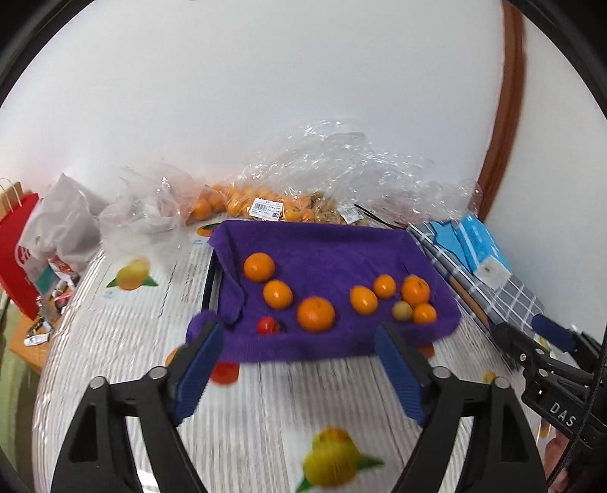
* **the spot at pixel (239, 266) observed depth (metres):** 0.32
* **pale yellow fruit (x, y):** (403, 311)
